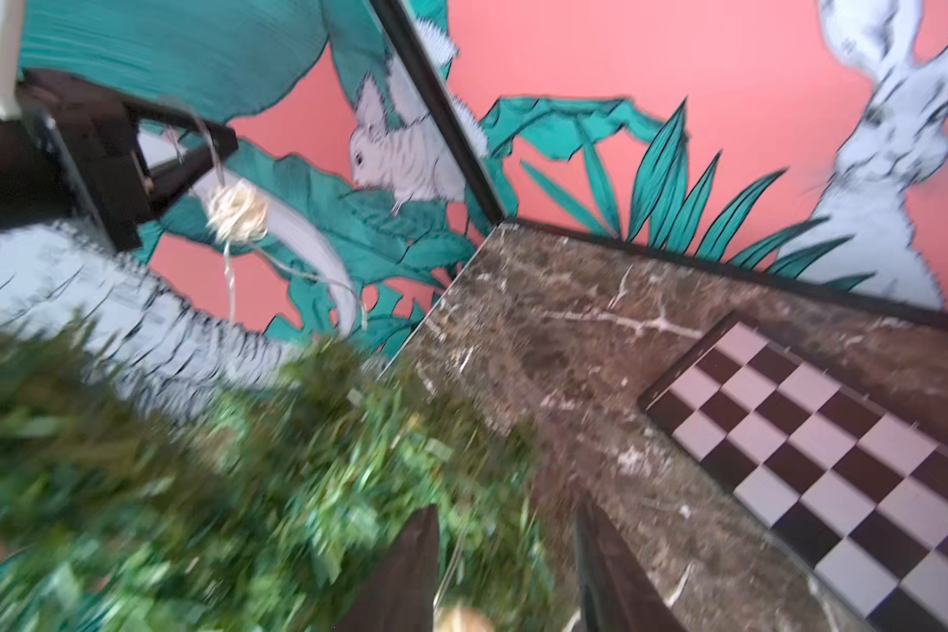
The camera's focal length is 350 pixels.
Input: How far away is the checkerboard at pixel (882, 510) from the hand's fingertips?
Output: Roughly 33.5 cm
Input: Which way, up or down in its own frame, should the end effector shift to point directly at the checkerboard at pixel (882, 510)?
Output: Down
